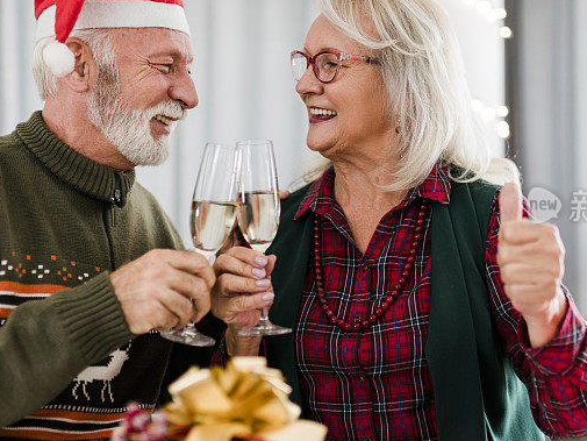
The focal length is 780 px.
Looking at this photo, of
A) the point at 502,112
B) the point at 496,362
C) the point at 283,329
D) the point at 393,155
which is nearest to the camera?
the point at 283,329

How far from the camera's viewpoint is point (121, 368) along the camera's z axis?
1.44m

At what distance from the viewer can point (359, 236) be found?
64.0 inches

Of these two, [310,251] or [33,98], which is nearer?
[310,251]

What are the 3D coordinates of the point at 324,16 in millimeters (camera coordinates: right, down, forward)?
(69, -448, 1707)

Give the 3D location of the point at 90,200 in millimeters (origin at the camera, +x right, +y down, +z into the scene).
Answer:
(-397, -39, 1539)

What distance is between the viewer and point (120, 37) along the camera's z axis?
1.60m

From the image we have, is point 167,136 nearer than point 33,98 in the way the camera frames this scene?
Yes

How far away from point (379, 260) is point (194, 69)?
3.29 metres

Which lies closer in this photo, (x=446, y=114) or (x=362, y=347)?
(x=362, y=347)

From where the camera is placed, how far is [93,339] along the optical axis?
3.46 feet

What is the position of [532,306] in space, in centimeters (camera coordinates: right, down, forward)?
(32, 12, 104)

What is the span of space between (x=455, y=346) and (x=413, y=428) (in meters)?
0.18

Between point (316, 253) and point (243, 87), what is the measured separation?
10.8 feet

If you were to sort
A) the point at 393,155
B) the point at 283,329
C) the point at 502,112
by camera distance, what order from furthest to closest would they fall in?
the point at 502,112 → the point at 393,155 → the point at 283,329

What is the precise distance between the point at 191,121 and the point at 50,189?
3165mm

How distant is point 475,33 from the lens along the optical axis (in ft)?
13.6

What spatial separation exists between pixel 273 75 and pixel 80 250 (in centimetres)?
350

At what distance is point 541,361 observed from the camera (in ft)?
3.81

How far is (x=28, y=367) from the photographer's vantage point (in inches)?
41.7

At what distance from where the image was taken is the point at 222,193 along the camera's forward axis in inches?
44.0

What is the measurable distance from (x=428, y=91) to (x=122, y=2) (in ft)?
2.22

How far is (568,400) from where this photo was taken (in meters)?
1.23
